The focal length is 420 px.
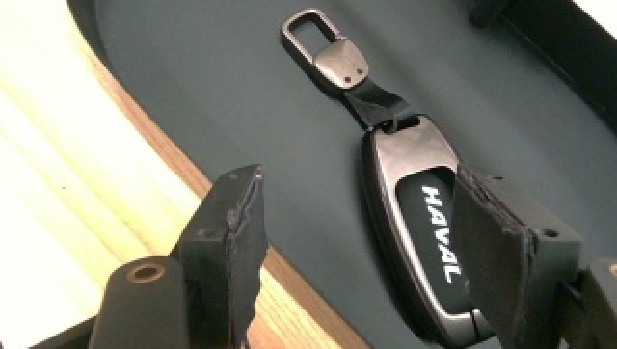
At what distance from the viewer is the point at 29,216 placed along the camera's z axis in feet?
0.52

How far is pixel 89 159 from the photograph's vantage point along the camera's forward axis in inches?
6.55

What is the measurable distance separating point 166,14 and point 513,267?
0.562 feet

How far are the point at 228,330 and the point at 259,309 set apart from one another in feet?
0.29

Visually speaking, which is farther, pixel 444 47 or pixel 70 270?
pixel 444 47

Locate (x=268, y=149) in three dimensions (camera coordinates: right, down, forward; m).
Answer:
(-0.016, -0.010, 0.173)

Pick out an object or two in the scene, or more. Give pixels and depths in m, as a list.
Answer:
- car key [417,232]: 0.157 m
- metal clip [324,37]: 0.187 m
- tray [205,29]: 0.184 m

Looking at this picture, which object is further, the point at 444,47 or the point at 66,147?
the point at 444,47

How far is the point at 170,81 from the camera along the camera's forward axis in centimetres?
17.7

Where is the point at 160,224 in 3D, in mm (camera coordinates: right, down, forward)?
(-57, 19, 162)

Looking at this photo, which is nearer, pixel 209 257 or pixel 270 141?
pixel 209 257

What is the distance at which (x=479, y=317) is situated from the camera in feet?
0.48

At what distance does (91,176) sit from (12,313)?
0.06m

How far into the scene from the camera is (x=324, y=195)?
170 millimetres

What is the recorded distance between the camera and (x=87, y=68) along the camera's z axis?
17.5cm

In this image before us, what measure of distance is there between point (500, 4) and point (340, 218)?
0.382 feet

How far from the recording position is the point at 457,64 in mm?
188

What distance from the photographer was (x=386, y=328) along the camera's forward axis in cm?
15.9
